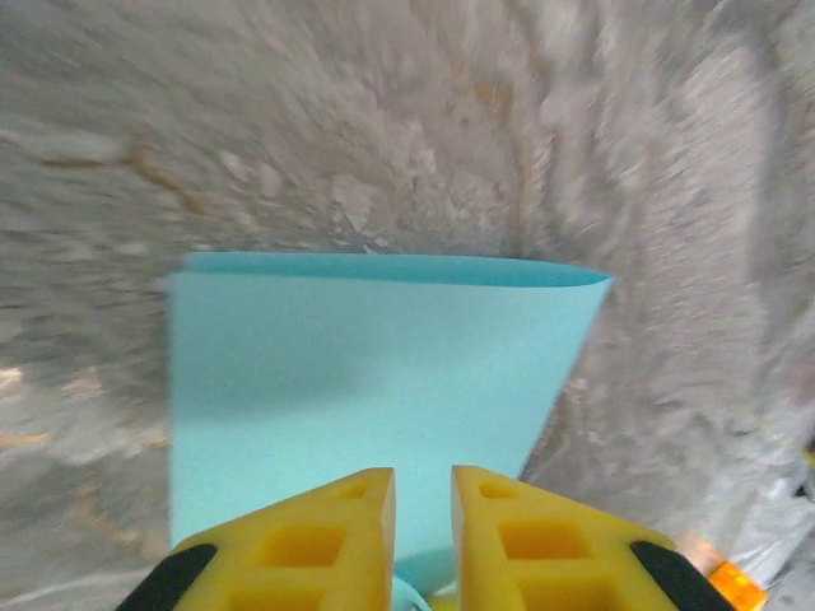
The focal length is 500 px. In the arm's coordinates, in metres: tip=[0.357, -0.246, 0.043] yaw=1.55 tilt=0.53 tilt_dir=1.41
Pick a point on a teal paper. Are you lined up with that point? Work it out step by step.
Teal paper: at (324, 368)
Going straight down, the gripper lands at: (359, 408)
Gap right in the picture ~ -0.006 m
Gap up in the picture ~ 0.014 m
Picture right, in the arm's axes = (cos(yaw), sin(yaw)) = (cos(1.55), sin(1.55)) = (0.021, 1.000)
Picture up, in the arm's axes = (-sin(yaw), cos(yaw)) = (-1.000, 0.021)
Move = gap right * picture right + gap up * picture up = -0.006 * (0.021, 1.000) + 0.014 * (-1.000, 0.021) = (-0.014, -0.006) m
Target = tip + move = (0.357, -0.246) + (-0.014, -0.006) = (0.343, -0.252) m
Distance to move = sqrt((-0.014)**2 + (-0.006)**2) = 0.015 m
Lined up (within 0.02 m)? 0.015 < 0.02, so yes
